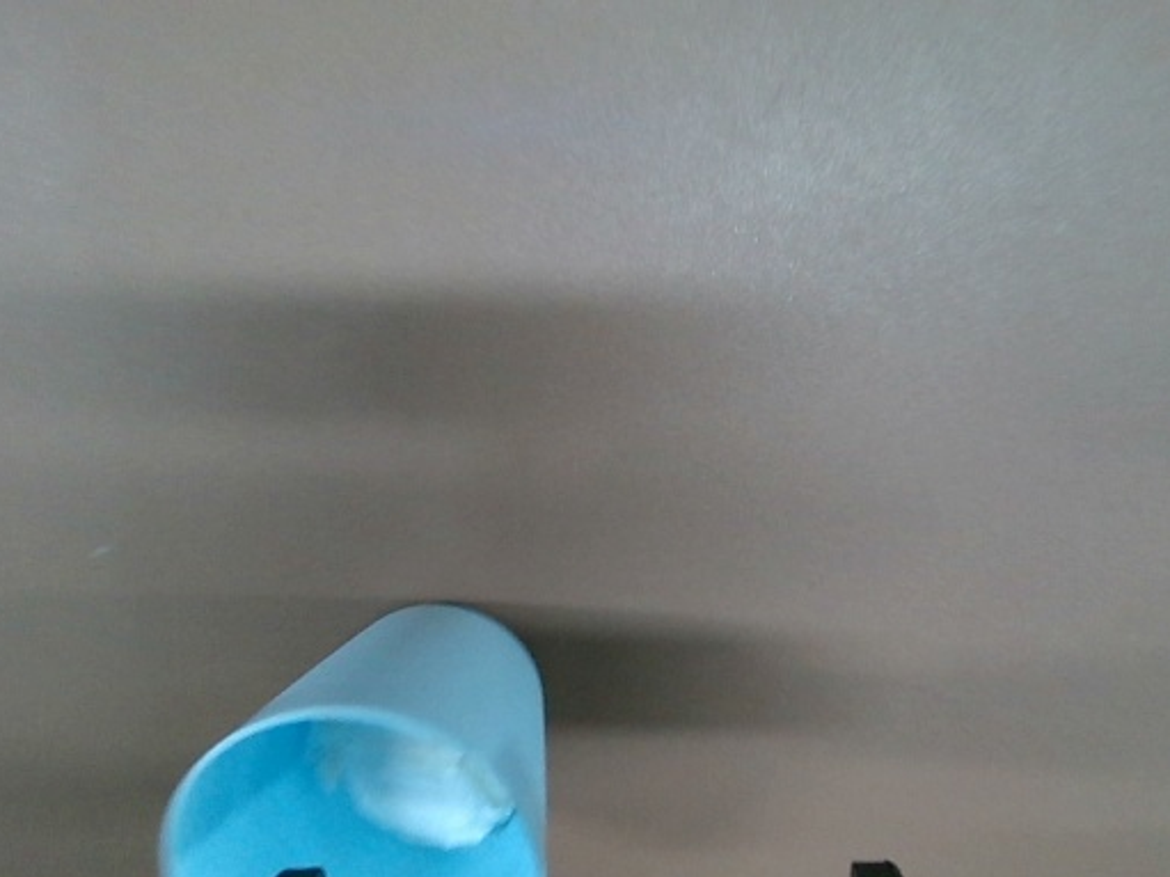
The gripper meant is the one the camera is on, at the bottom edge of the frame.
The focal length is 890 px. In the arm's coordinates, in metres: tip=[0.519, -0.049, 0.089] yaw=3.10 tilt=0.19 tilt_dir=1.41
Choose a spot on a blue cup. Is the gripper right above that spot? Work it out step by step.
Blue cup: pixel (388, 772)
Where the gripper would land: (616, 669)
Error right in the picture ≈ -0.062 m
Error up in the picture ≈ -0.023 m
Picture right, in the arm's axes = (cos(yaw), sin(yaw)) = (cos(3.10), sin(3.10)) = (-0.999, 0.042)
Picture up, in the arm's axes = (-sin(yaw), cos(yaw)) = (-0.042, -0.999)
Move = error right × picture right + error up × picture up = -0.062 × (-0.999, 0.042) + (-0.023) × (-0.042, -0.999) = (0.063, 0.020) m
Goal = tip + move = (0.519, -0.049) + (0.063, 0.020) = (0.582, -0.029) m
Distance to move = √(0.063² + 0.020²) = 0.066 m
Lined up (within 0.02 m)? 0.066 ≥ 0.02, so no
